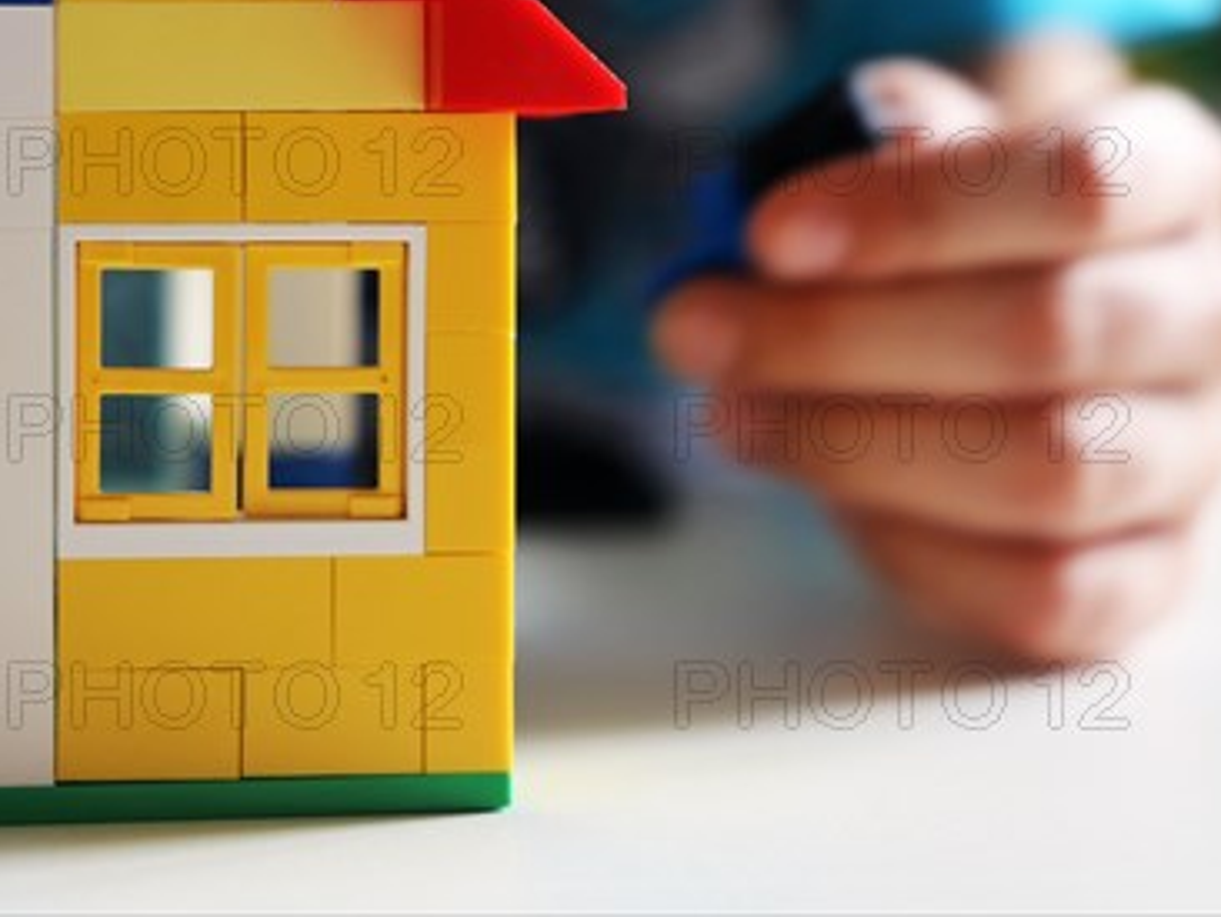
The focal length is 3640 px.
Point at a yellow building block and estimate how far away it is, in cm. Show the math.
Pixel: (238, 58)
Opposite edges: (58, 58), (422, 55)
Span in the image = sqrt((422 - 58)^2 + (58 - 55)^2) = 364 px
Actual span: about 3.2 cm
Distance from the camera = focal length * actual span / span in the image = 3640 * 3.2 / 364 = 32.0 cm
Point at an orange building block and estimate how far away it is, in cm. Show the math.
Pixel: (195, 611)
Opposite edges: (58, 611), (331, 611)
Span in the image = 331 - 58 = 273 px
Actual span: about 2.4 cm
Distance from the camera = focal length * actual span / span in the image = 3640 * 2.4 / 273 = 32.0 cm
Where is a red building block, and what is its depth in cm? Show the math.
Pixel: (512, 61)
Opposite edges: (428, 38), (625, 95)
Span in the image = sqrt((625 - 428)^2 + (95 - 38)^2) = 205 px
Actual span: about 1.8 cm
Distance from the camera = focal length * actual span / span in the image = 3640 * 1.8 / 205 = 32.0 cm
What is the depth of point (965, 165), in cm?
38.2
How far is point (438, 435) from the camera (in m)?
0.32
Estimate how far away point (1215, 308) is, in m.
0.40
